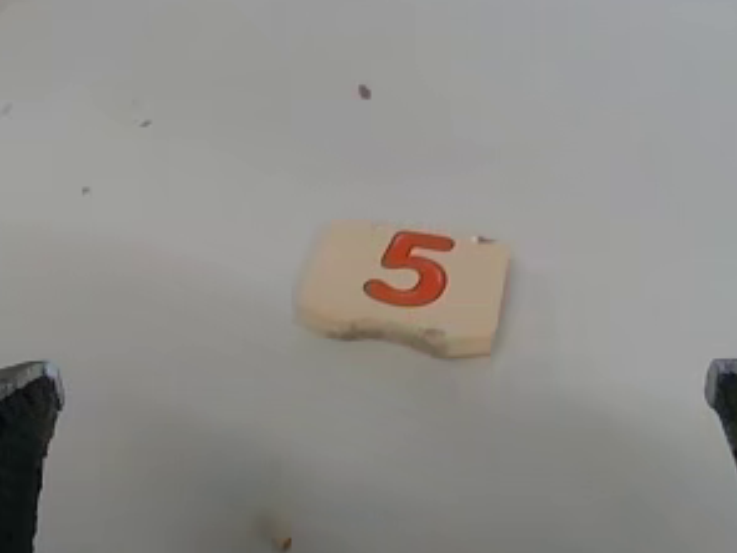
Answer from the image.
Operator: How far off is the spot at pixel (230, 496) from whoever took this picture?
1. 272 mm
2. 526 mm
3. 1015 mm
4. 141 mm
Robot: 4
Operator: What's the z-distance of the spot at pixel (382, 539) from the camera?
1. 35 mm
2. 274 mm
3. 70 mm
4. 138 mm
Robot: 4
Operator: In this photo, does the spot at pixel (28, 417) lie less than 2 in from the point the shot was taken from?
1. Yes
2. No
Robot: 2
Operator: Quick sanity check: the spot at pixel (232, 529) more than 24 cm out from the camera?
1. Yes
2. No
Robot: 2
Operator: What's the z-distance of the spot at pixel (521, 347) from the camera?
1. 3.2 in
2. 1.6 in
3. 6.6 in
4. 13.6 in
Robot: 3
